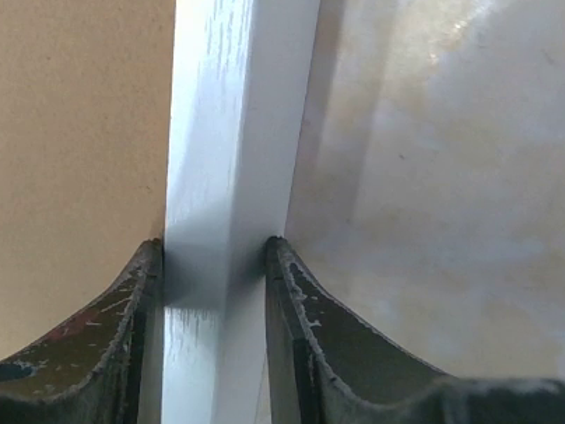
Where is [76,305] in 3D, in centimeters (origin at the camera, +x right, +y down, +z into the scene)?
(-6.1, 2.8, 17.7)

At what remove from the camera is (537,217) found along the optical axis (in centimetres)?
11.9

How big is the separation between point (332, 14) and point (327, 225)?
0.049 m

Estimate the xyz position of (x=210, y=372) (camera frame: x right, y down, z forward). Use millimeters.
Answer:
(-18, 40, 153)

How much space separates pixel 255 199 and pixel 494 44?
0.057 m

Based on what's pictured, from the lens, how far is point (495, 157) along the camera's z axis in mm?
118

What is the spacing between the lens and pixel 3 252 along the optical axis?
0.190 metres

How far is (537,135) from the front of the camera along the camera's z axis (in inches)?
4.44

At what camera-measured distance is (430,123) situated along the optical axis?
0.401 ft

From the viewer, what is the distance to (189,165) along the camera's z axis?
0.128 metres

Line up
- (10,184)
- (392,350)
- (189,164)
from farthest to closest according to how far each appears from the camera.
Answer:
(10,184), (189,164), (392,350)

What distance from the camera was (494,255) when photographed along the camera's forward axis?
0.416ft

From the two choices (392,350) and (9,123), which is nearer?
(392,350)

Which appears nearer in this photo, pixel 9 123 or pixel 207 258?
pixel 207 258

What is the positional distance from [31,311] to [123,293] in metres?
0.106

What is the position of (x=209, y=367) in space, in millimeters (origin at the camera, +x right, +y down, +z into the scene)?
(-19, 38, 152)

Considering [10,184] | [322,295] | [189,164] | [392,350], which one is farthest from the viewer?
[10,184]

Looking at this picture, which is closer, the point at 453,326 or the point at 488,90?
the point at 488,90

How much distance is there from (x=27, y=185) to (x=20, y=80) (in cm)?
3.2

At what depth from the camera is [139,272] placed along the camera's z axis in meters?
0.116

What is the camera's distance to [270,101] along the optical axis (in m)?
0.123

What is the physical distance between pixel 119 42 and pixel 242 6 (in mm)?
35

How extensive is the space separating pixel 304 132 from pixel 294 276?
0.121 feet
